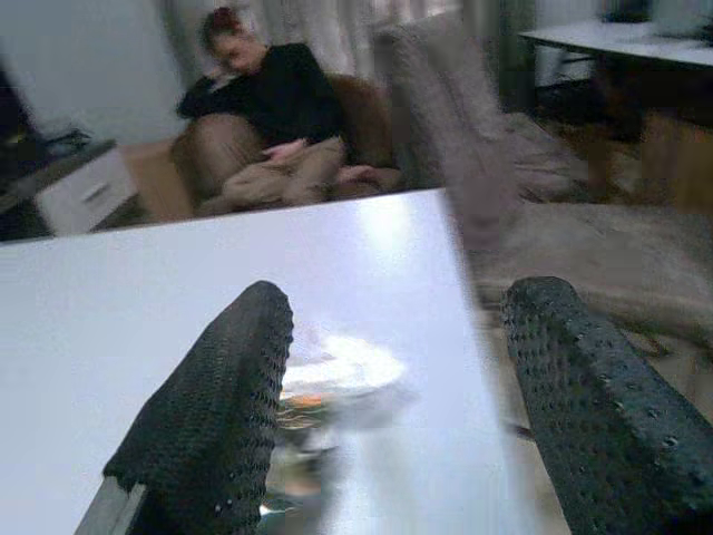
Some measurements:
(1) Can you measure the spot at pixel (x=427, y=230) to the spot at pixel (x=242, y=328)? Report lengths in centimeters. Roughly is fine.
Solution: Looks like 40cm.
(2) Depth of the spot at pixel (x=427, y=230) from the viewer? Report lengths in centimeters. Roughly is fine.
Solution: The spot at pixel (x=427, y=230) sits about 47cm away.
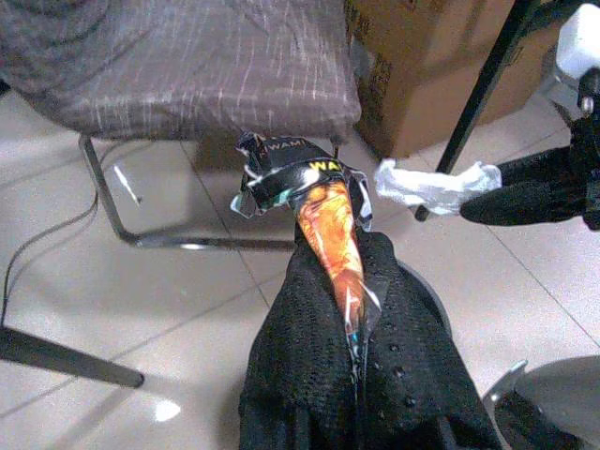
(3) Can you measure the spot at pixel (x=232, y=49) to the spot at pixel (x=21, y=269)? Report lengths in centimeters. Roughly is fine.
Solution: Looks like 67cm.
(4) Depth of the spot at pixel (x=232, y=49) from the viewer? Report lengths in centimeters. Roughly is fine.
Solution: The spot at pixel (x=232, y=49) sits about 54cm away.
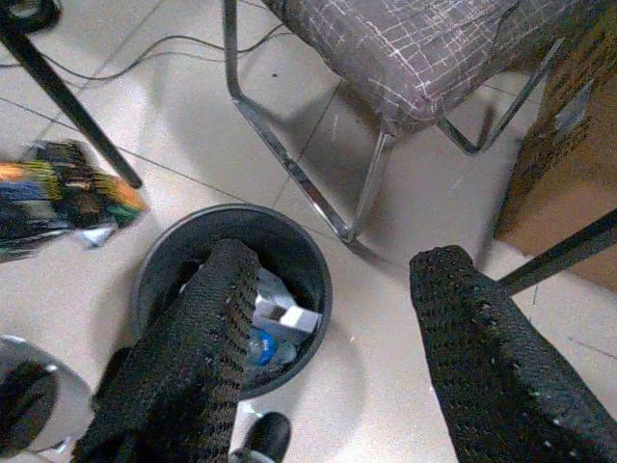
(5) Can you measure the spot at pixel (x=371, y=374) to the spot at pixel (x=304, y=283)? Report lengths in centimeters. Roughly is fine.
Solution: Looks like 22cm.
(6) Depth of the spot at pixel (x=244, y=159) from the viewer? Report lengths in centimeters. Roughly is fine.
Solution: The spot at pixel (x=244, y=159) sits about 83cm away.
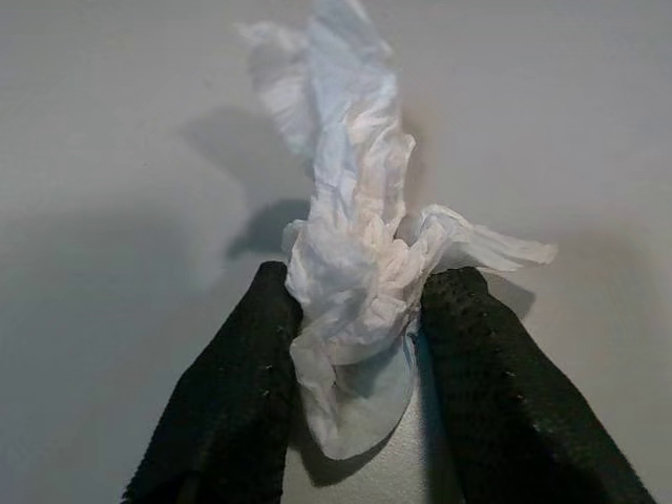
(7) Can you measure the spot at pixel (x=375, y=158) to the spot at pixel (x=306, y=446)? Report lengths in centimeters. Roughly is fine.
Solution: Looks like 6cm.
(8) Depth of the spot at pixel (x=292, y=265) from the viewer? Report lengths in centimeters. Roughly is fine.
Solution: The spot at pixel (x=292, y=265) sits about 8cm away.
